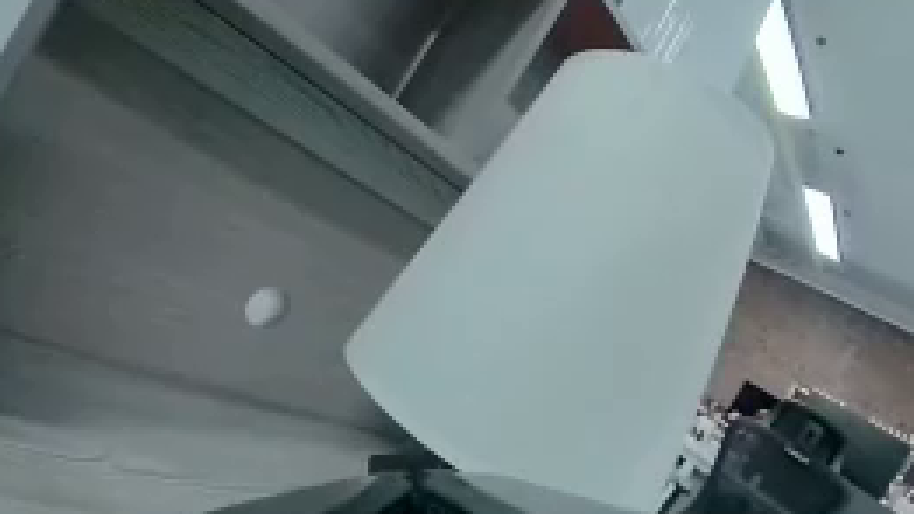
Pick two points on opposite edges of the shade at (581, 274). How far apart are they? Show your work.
Real span ≈ 12.0 cm
Opposite edges: (446, 218), (724, 334)
Apparent span = √((724 − 446)² + (334 − 218)²) = 301 px
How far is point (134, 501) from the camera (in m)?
0.316
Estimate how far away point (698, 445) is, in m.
2.417
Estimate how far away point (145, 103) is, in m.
0.390
